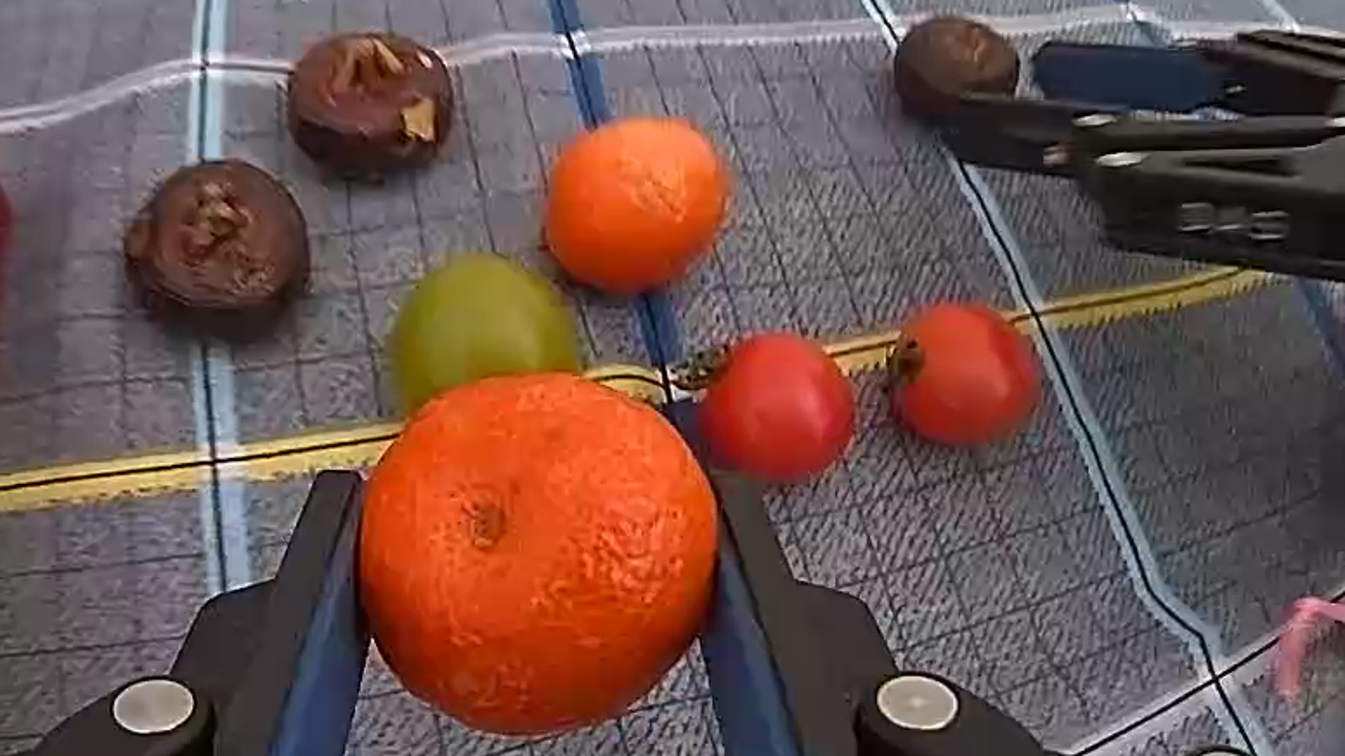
- Would the big orange mandarin be too wide to fit between fingers spread 5.3 cm apart? Answer yes or no.
- No
- Hey, how would you shift the green fruit at [482, 321] so it ends up where the big orange mandarin at [538, 550] is? Use the camera's left/right, up/down and forward/back. Answer in cm. Round it.
- 1 cm to the right, 1 cm down, 11 cm back
